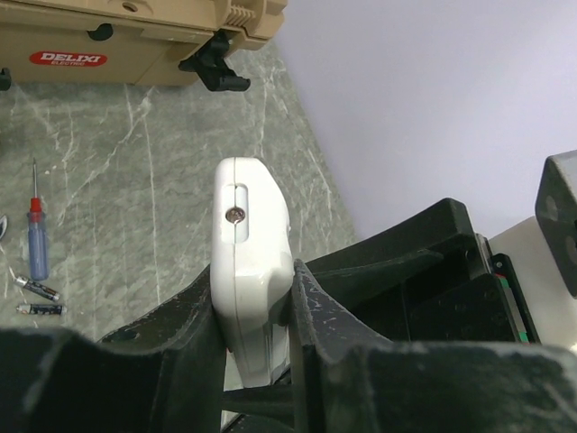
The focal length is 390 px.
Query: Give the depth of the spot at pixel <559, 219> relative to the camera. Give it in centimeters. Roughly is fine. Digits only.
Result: 14
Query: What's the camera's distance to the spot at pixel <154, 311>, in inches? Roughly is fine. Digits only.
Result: 4
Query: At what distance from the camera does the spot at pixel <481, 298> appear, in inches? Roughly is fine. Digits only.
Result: 6
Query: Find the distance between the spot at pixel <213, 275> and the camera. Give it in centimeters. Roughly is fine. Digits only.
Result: 10
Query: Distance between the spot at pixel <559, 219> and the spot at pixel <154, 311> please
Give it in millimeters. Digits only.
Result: 137
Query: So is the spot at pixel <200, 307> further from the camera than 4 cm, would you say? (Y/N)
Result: Y
